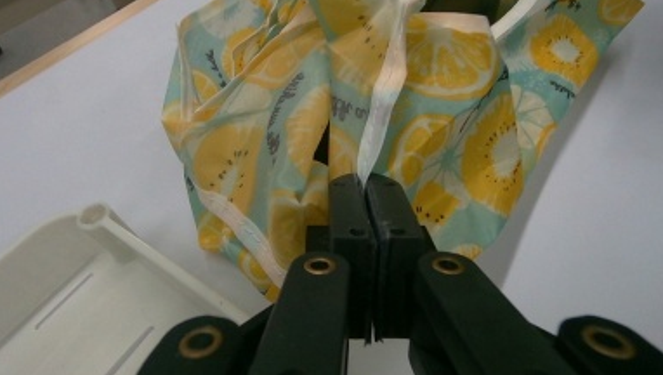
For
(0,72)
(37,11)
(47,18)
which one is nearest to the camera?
(37,11)

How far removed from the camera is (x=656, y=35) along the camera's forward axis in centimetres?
27.6

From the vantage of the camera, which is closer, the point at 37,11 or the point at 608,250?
the point at 608,250

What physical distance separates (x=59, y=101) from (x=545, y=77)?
37.2 cm

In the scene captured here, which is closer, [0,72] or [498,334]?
[498,334]

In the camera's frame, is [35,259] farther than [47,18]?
No

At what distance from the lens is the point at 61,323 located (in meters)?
0.19

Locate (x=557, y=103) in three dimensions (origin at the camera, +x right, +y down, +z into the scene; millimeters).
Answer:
(119, -44, 199)

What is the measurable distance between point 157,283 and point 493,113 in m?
0.18

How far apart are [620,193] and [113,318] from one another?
273 millimetres

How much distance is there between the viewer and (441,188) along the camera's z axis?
0.16m

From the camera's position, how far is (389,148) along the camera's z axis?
13.0 centimetres

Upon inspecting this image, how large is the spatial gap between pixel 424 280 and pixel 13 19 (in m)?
1.54

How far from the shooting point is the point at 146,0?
45.9 centimetres

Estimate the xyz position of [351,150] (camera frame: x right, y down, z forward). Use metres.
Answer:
(0.006, -0.012, 0.123)

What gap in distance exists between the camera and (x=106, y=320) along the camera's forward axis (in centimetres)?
19.0

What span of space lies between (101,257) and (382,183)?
0.18m

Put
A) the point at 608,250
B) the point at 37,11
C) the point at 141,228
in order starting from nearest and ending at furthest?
the point at 608,250, the point at 141,228, the point at 37,11

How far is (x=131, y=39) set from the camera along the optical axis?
37.3 centimetres

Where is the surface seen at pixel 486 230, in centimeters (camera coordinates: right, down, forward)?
(6.5, 1.8, 16.0)

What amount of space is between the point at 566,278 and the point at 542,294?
1.5 cm

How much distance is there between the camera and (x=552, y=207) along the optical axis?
20.2cm

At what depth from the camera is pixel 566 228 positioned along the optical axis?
194mm
